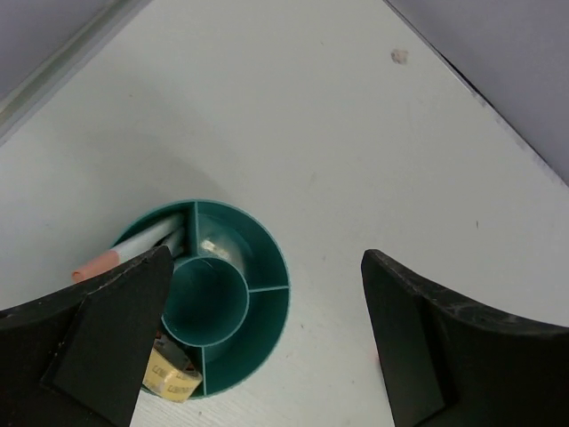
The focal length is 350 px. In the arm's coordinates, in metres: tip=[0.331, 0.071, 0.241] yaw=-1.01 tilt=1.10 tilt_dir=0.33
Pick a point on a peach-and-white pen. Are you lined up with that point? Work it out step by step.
Peach-and-white pen: pixel (140, 242)
Spot straight below the gripper: (191, 267)
Gap right in the image ≈ -0.046 m
Gap up in the image ≈ 0.016 m
Image right, in the arm's axes = (cos(yaw), sin(yaw)) = (cos(-1.01), sin(-1.01)) = (0.532, -0.847)
Image up, in the arm's axes = (-sin(yaw), cos(yaw)) = (0.847, 0.532)
Move = gap right × image right + gap up × image up = -0.046 × (0.532, -0.847) + 0.016 × (0.847, 0.532) = (-0.011, 0.047) m
Target = tip + move = (0.331, 0.071) + (-0.011, 0.047) = (0.320, 0.118) m
Distance to move = √((-0.011)² + 0.047²) = 0.048 m
Lined up (within 0.02 m)? 0.048 ≥ 0.02, so no
